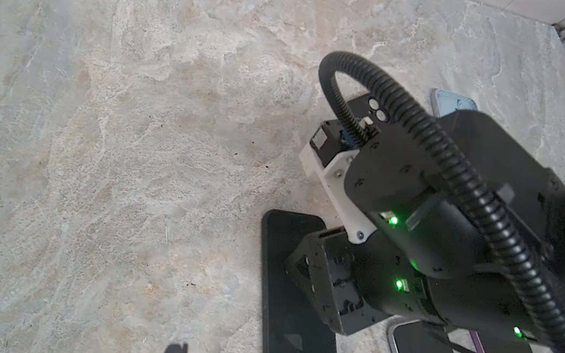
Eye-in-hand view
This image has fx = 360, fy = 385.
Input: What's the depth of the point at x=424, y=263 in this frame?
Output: ~20.2 cm
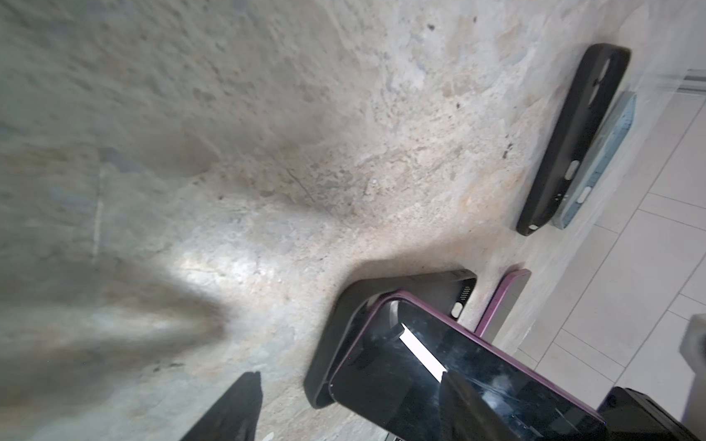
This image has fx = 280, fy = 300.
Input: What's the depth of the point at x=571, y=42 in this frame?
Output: ~18.5 cm
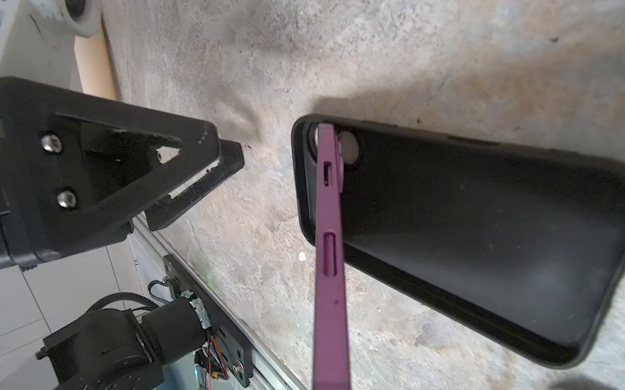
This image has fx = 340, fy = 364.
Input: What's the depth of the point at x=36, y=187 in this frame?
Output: ~13.6 cm
